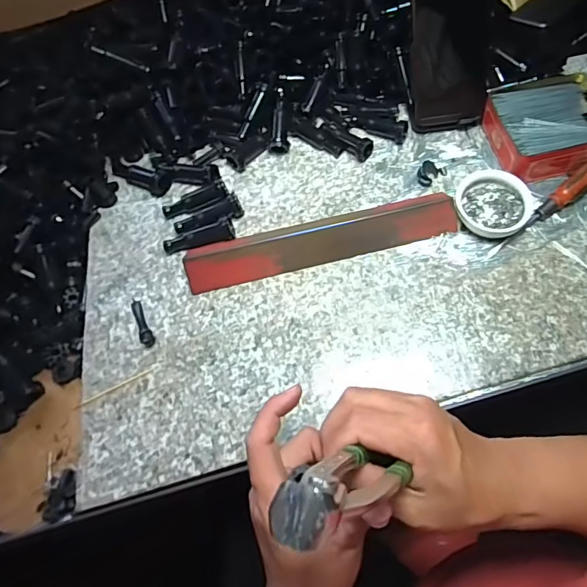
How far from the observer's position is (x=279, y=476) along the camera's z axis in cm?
32.0

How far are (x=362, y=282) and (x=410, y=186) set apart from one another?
0.403 feet

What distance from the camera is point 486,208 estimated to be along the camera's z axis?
0.459m

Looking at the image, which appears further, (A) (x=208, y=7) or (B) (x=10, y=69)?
(B) (x=10, y=69)

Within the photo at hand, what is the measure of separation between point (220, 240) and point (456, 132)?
0.289m

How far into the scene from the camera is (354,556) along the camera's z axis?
12.30 inches

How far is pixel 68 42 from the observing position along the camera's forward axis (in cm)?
62.4

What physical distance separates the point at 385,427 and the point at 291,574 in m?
0.099

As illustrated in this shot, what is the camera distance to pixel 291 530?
190mm

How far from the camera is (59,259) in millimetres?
513

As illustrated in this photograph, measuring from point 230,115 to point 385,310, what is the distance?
290 mm

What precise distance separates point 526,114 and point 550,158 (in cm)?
5.8

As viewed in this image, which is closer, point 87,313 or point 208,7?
point 87,313

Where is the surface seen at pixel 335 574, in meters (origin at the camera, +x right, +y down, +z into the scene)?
(0.028, 0.158, 0.311)

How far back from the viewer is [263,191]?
519 millimetres

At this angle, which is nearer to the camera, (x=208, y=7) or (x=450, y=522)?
(x=450, y=522)

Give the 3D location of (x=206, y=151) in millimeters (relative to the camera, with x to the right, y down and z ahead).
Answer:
(-98, -165, 553)

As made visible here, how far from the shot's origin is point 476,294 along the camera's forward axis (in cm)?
43.6

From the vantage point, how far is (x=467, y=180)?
0.462m

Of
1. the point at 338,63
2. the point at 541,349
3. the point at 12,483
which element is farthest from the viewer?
the point at 338,63

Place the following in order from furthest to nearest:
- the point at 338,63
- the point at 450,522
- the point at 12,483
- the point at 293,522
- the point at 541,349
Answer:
1. the point at 338,63
2. the point at 12,483
3. the point at 541,349
4. the point at 450,522
5. the point at 293,522

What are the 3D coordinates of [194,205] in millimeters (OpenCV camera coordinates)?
(-99, -93, 511)

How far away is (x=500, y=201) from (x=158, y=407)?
1.204 ft
